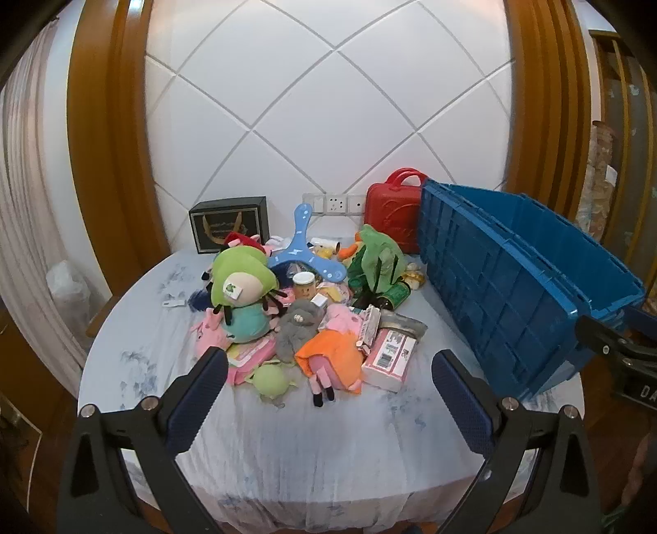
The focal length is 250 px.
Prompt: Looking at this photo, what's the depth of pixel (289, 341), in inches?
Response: 17.8 inches

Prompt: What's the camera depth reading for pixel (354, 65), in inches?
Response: 23.3 inches

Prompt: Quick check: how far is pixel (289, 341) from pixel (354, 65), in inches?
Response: 32.4 inches

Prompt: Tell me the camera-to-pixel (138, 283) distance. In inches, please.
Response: 26.7 inches

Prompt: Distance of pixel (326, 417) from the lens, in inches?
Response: 14.6 inches

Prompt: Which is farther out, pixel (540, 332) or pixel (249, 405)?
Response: Pixel (249, 405)

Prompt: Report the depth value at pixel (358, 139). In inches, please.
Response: 29.2 inches

